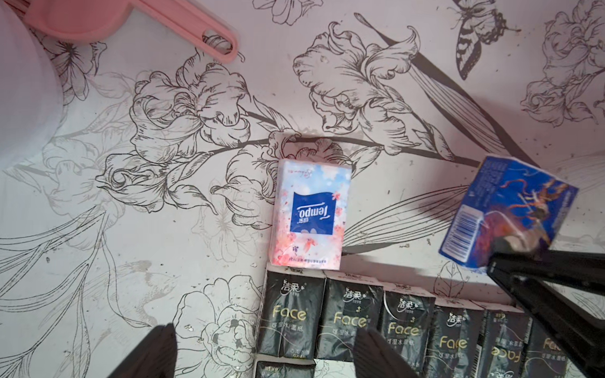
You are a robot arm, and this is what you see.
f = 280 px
**From the camera, how far is the spot at pixel [220, 13], in millimeters? Answer in a sentence.**
As far as I can tell, the spot at pixel [220, 13] is 204 mm from the camera.

**what is distance of the spot at pixel [150, 193] to the camera
Use millimeters. Answer in a sentence.**
From where the picture was taken, the spot at pixel [150, 193] is about 201 mm away.

**Distance of the white-blue Tempo packet near [309, 217] from the lens, in millimeters? Answer in a sentence.**
The camera sees the white-blue Tempo packet near [309, 217] at a depth of 205 mm.

